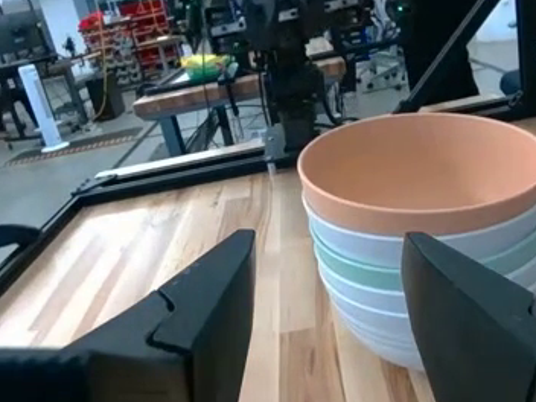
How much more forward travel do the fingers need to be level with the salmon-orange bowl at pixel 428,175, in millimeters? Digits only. 245
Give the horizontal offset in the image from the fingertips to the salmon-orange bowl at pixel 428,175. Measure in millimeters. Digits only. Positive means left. -89
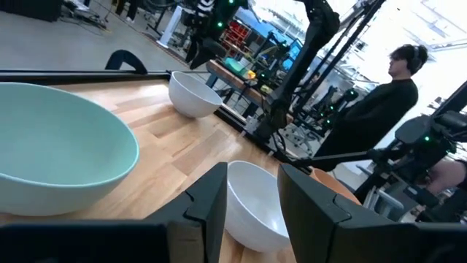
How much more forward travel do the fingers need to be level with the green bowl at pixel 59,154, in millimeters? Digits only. 157
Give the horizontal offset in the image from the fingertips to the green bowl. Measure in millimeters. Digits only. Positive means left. 221
